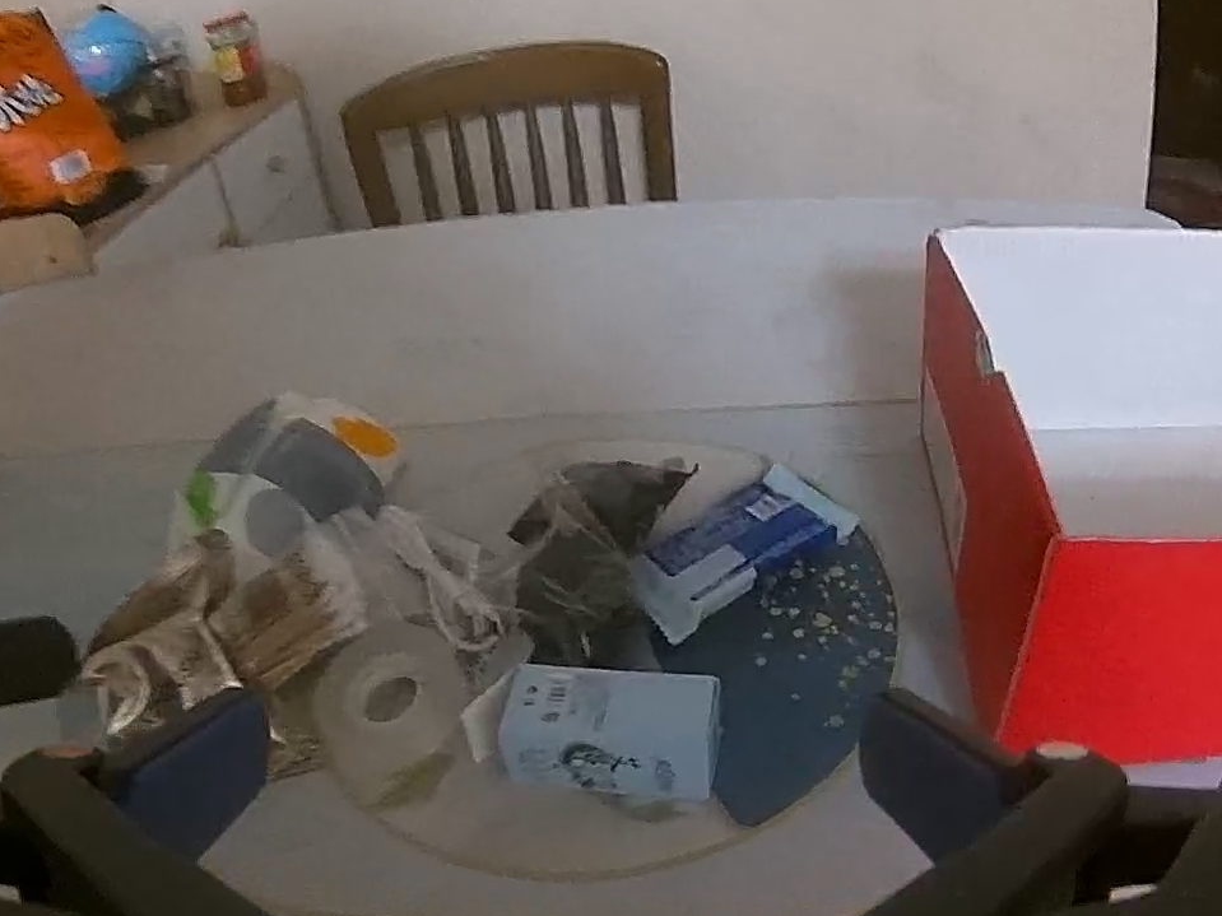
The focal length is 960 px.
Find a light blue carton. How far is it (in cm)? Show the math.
Pixel: (611, 731)
Edges: (501, 725), (717, 740)
Span in pixels = √((717 − 501)² + (740 − 725)²) = 217 px
Physical span ≈ 6.9 cm
Distance = focal length × physical span ÷ span in pixels = 960 × 6.9 ÷ 217 = 30.5 cm
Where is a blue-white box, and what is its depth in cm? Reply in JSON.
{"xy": [738, 542], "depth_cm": 37.0}
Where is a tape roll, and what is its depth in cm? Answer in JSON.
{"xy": [386, 707], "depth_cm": 34.2}
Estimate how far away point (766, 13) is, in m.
1.085
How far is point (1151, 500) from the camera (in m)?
0.363
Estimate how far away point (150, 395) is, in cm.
58.8
